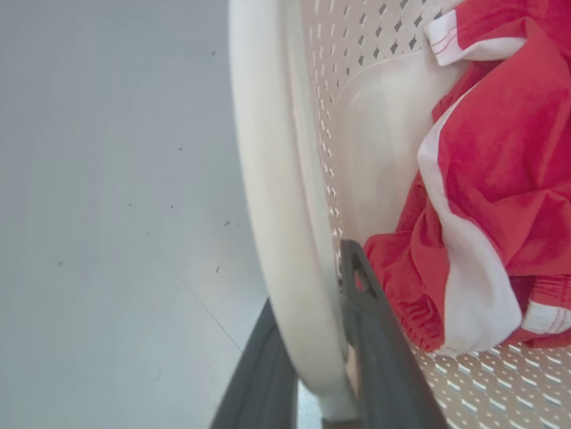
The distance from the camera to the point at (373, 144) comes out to 21.6 cm.
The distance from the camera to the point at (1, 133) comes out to 28.7 cm.
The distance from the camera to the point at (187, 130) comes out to 26.3 cm.
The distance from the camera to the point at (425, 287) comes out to 15.4 cm.
